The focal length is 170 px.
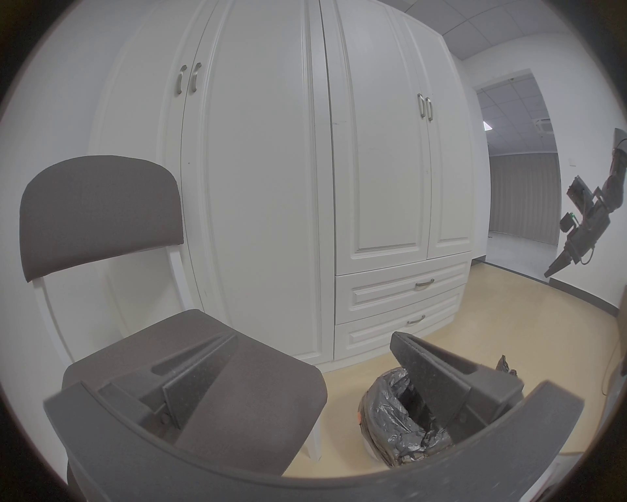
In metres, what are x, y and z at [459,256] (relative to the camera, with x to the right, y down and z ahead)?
(0.711, 0.021, 0.656)

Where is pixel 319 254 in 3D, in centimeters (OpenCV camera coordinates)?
(1.9, 0.7, 47.5)

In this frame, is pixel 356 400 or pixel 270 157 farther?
pixel 356 400

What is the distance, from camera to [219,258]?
40.9 centimetres

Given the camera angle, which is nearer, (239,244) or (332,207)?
(239,244)

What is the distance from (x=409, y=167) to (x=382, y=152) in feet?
0.377

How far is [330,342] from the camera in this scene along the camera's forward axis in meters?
0.564

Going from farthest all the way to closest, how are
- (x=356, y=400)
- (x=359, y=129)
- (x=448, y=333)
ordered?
(x=448, y=333), (x=356, y=400), (x=359, y=129)

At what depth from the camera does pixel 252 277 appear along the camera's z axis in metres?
0.443

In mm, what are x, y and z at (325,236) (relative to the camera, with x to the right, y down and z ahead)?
(37, -43, 467)

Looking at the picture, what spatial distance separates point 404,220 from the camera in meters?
0.526

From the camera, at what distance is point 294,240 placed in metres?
0.448

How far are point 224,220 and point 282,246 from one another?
0.164 metres

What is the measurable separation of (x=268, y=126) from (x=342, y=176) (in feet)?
0.775

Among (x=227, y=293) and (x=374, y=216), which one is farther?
(x=374, y=216)

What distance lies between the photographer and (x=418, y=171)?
1.634 ft

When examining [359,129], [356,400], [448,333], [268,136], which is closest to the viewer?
[268,136]

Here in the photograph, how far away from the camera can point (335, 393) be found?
1.677 feet

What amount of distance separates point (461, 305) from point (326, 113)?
1.399 m

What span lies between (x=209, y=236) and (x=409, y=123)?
72.9cm

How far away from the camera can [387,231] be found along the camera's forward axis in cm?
51.7

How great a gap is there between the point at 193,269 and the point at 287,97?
526mm

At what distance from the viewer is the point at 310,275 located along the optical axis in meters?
0.483
